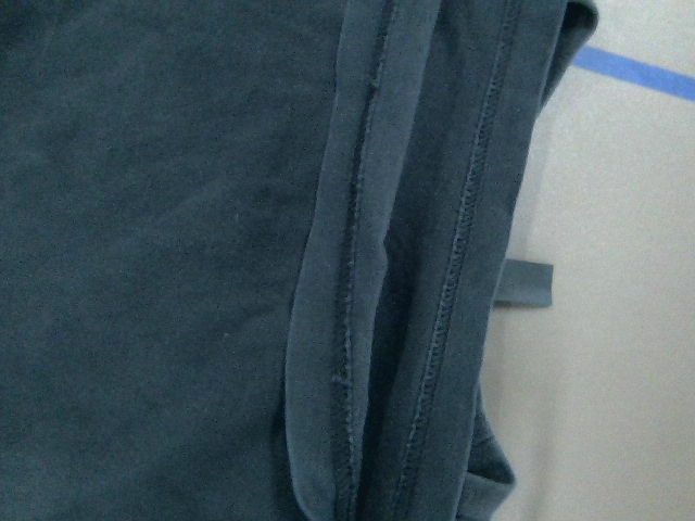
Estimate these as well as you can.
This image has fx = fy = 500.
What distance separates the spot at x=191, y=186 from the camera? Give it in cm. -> Somewhere near 18.0cm.
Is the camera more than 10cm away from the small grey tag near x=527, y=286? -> Yep
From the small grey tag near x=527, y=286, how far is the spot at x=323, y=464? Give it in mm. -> About 99mm.
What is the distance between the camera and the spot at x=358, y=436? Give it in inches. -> The depth is 6.9in.
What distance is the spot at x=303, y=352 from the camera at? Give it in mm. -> The spot at x=303, y=352 sits about 173mm away.
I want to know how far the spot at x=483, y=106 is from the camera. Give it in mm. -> Roughly 187mm.
